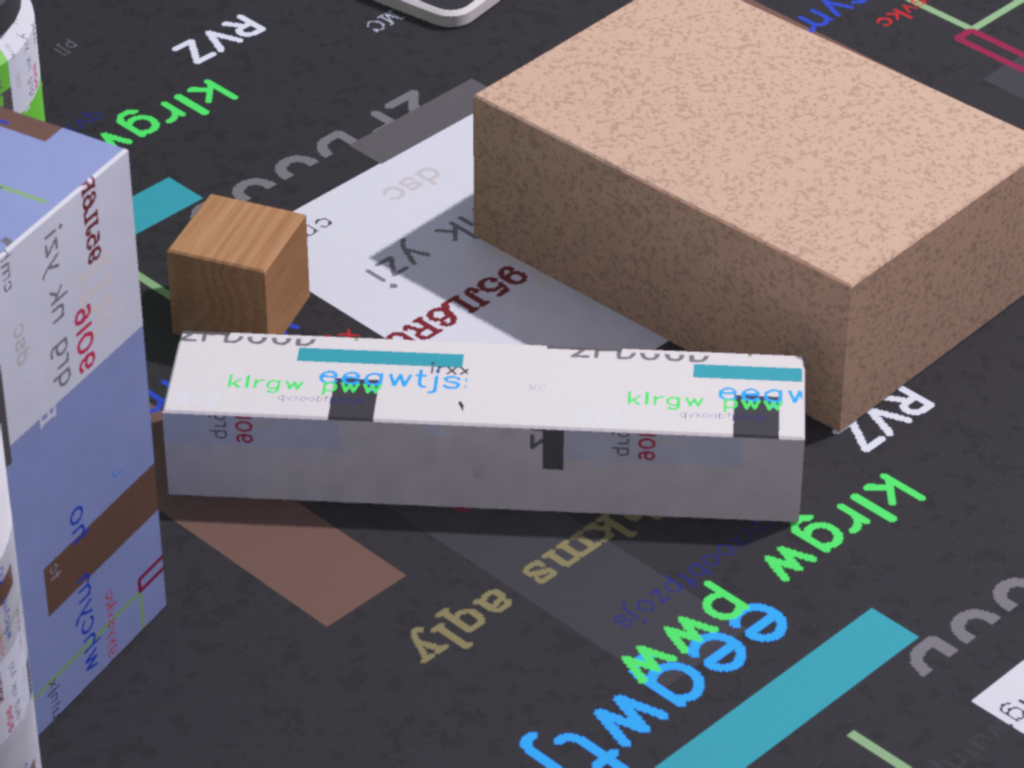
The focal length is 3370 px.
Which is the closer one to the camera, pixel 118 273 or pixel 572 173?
pixel 118 273

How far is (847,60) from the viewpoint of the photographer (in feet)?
3.993

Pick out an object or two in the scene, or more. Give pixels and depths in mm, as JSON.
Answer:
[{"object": "cube", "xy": [238, 269], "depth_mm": 1162}]

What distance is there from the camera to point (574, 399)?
110.4cm

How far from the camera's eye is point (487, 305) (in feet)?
3.953

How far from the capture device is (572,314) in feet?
3.940

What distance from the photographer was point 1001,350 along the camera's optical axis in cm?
118.4

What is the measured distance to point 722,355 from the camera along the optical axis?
3.683 feet

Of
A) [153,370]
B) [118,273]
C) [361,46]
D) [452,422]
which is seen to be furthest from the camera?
[361,46]

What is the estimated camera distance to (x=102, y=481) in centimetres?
101.6

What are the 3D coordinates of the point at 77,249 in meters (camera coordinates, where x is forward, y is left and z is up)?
(0.962, 0.124, 0.038)

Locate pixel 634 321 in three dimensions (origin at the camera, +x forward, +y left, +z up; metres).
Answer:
(1.196, -0.043, 0.022)

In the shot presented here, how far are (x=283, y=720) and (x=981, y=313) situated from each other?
0.309m

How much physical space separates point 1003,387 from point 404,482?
0.708 ft

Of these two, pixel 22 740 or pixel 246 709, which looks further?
pixel 246 709

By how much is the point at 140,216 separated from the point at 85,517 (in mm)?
256

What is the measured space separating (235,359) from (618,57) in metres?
0.197

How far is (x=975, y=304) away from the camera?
118.3cm
